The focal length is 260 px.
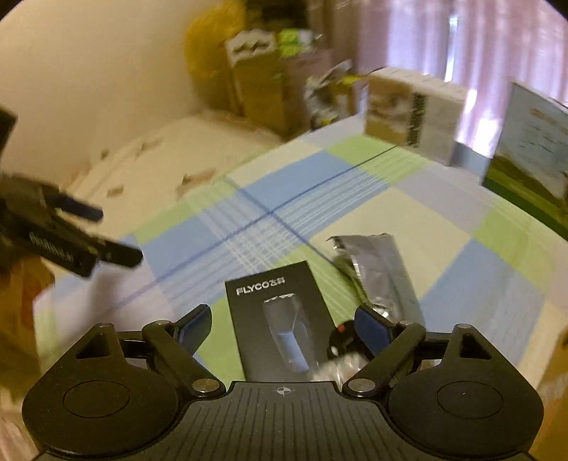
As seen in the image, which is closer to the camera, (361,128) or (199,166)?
(361,128)

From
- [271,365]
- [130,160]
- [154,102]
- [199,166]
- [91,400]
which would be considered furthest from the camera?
[154,102]

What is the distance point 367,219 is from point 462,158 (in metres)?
0.295

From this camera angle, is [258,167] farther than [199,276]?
Yes

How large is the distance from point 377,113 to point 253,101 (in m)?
0.828

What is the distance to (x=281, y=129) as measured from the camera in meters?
1.079

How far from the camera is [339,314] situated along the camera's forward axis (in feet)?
0.808

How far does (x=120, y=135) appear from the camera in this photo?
123.1 centimetres

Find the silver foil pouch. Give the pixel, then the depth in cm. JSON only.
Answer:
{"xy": [376, 270], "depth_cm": 21.6}

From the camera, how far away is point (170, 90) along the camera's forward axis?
1250 mm

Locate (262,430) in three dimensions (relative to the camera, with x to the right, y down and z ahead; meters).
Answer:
(-0.004, 0.037, 0.044)

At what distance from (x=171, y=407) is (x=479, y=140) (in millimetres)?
1512

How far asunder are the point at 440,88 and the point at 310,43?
1.033 meters

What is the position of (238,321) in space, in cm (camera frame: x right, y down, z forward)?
(-3.7, 5.9, 20.2)

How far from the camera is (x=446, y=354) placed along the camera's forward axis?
2.53 inches

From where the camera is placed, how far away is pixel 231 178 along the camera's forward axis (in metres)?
0.411

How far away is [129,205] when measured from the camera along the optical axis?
871 mm

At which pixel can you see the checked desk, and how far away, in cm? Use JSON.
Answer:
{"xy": [444, 227], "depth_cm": 30.9}

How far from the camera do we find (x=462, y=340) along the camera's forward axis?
0.071m
